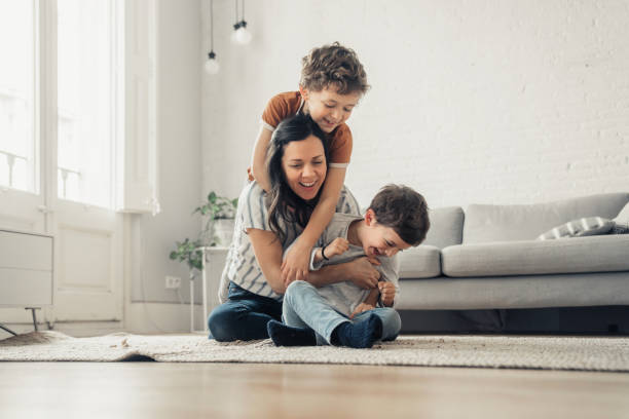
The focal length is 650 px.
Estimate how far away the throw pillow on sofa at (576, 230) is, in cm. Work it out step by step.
Edges: (539, 235), (613, 228)
True size ≈ 36.7 cm
Apparent size = √((613 − 539)² + (235 − 228)²) = 74 px
Depth = focal length × true size ÷ apparent size = 650 × 36.7 ÷ 74 = 322.4 cm
